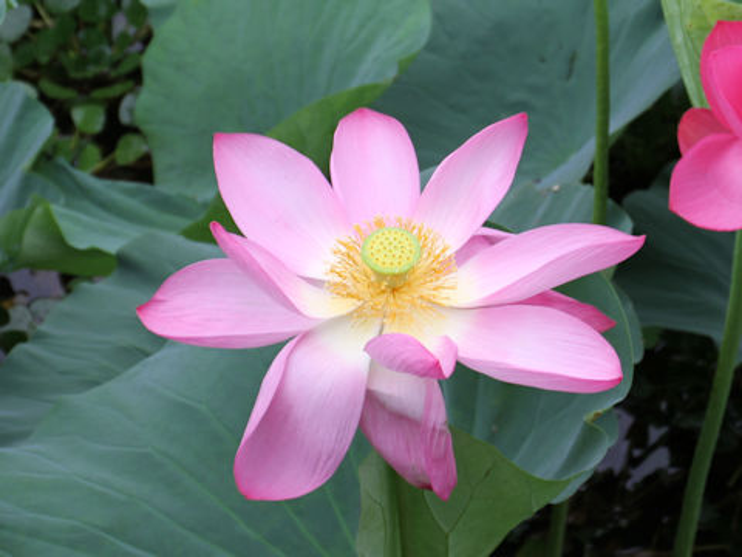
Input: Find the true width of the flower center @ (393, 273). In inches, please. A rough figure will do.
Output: 2
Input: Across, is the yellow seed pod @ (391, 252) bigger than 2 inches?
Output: Nope.
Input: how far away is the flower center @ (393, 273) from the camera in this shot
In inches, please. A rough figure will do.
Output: 22
